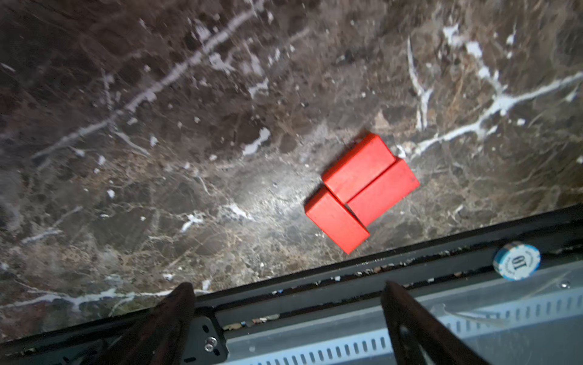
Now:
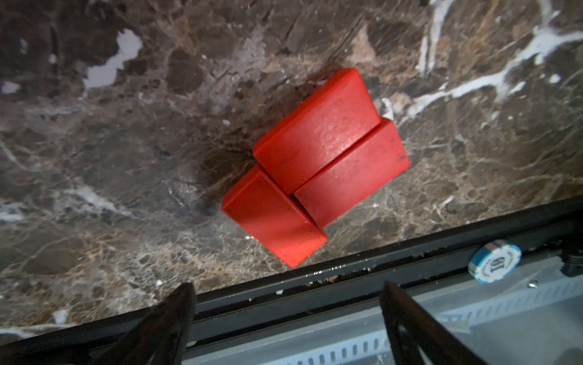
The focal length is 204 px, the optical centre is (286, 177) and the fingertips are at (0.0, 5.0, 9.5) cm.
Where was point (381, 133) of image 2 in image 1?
[397, 166]
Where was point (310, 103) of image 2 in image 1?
[353, 152]
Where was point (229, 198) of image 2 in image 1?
[308, 208]
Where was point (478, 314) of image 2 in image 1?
[517, 315]
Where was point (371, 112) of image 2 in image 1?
[389, 154]
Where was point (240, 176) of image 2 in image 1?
[313, 195]
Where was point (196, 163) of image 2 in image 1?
[289, 188]
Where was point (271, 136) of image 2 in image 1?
[331, 172]
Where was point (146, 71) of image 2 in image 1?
[270, 144]
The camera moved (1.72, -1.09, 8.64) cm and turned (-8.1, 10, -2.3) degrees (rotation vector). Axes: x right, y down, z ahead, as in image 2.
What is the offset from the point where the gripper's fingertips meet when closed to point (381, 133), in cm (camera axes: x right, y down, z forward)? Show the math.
In image 1: (397, 166)
Lens distortion: small
Without the rotation = (397, 166) rotated by (8.1, -10, 2.3) degrees = (357, 142)
Disparity in x = 357 - 381 = -24 px
Pixels from centre = 357 - 286 = 71 px
Depth = (focal length × move right - pixels from centre × move ahead) / disparity = (204 × 1.72 - 71 × 8.64) / (-24) = (350.88 - 613.44) / (-24) = -262.56 / (-24) = 10.9 cm
Right of the camera ≈ 5.1 cm
Down from the camera ≈ -2.2 cm
From the fingertips = (right, down, depth) - fingertips = (5.1, -2.2, 10.9) - (0.0, 5.0, 9.5) = (5.1, -7.2, 1.4) cm
Between the fingers? no
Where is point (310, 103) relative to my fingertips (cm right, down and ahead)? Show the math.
In image 1: (353, 152)
Lens distortion: small, but non-square pixels can throw off triangulation
Estimated depth ≈ 9.5 cm
Right of the camera ≈ 1.1 cm
Down from the camera ≈ -3.2 cm
From the fingertips = (right, down, depth) - fingertips = (1.1, -3.2, 9.5) - (0.0, 5.0, 9.5) = (1.1, -8.2, 0.0) cm
Between the fingers? no
